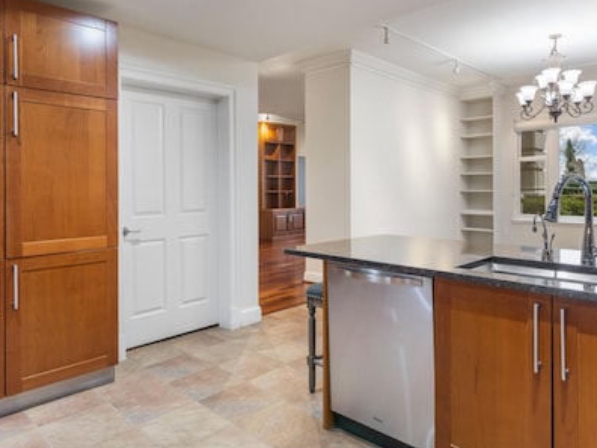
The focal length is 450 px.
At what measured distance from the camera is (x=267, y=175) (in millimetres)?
10067

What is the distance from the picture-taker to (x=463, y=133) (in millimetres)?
6676

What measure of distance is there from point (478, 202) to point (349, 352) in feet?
17.3

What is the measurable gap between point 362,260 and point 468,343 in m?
0.56

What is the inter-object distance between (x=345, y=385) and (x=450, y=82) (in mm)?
4965

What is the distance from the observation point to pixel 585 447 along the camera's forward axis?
1.54 m

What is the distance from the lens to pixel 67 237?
2.74 metres

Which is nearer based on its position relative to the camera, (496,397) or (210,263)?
(496,397)

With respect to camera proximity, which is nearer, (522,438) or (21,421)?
(522,438)

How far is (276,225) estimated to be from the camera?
9.86m

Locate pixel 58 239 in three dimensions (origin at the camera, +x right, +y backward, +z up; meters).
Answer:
(-1.41, -2.70, -0.08)

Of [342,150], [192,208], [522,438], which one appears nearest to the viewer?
[522,438]

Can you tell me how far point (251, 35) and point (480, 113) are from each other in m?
4.63

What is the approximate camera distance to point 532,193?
6.34 metres

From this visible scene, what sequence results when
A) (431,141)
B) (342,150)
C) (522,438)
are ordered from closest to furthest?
(522,438)
(342,150)
(431,141)

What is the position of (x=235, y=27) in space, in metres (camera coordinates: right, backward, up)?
(-0.45, -3.15, 1.43)

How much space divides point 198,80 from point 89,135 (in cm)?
115

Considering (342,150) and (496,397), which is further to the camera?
(342,150)

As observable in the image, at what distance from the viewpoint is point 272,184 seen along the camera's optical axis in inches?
404

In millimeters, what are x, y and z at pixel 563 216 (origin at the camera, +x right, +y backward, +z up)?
(3683, -6037, 118)

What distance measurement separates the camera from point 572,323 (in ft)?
5.02

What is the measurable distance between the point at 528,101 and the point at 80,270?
4107 millimetres

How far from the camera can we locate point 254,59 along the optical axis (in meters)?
3.94
